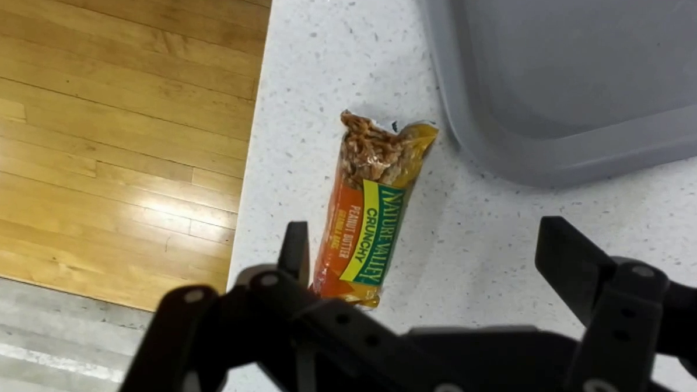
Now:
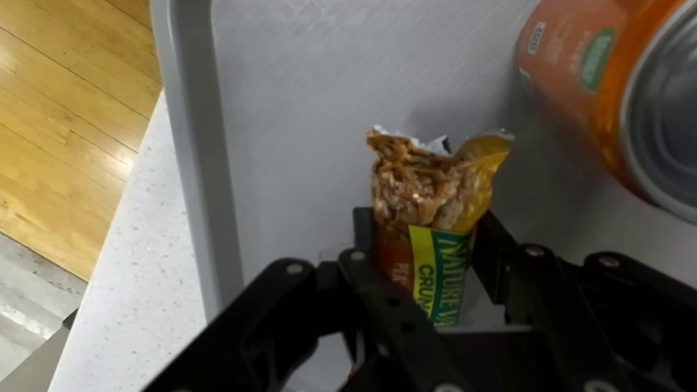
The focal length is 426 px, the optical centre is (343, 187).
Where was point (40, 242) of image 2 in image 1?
[100, 288]
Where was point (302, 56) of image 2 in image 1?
out of view
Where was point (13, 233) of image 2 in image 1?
[70, 287]
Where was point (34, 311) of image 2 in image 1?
[114, 360]
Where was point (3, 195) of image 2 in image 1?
[50, 251]
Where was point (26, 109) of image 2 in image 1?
[47, 153]
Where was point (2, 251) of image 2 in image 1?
[66, 309]
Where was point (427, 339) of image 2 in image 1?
on the gripper
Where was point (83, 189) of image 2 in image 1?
[126, 218]
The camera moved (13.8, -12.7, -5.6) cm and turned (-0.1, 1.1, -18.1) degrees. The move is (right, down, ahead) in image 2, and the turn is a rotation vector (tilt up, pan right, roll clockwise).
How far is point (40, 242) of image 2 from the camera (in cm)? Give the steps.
Match in image 1: (100, 288)
Lens distortion: small
Corrected for the turn = (100, 288) rotated by (0.1, -1.1, 18.1) degrees = (70, 206)
Disparity in y = 206 − 242 = -36 px
Pixels from centre = 206 − 187 = 19 px
Depth = (focal length × move down − pixels from centre × move ahead) ÷ disparity = (426 × (-12.7) − 19 × (-5.6)) ÷ (-36) = (-5410.2 − (-106.4)) ÷ (-36) = -5303.8 ÷ (-36) = 147.3 cm
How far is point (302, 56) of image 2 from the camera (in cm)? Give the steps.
Match in image 1: out of view, so can't triangulate
Depth by eye ≈ 19.4 cm
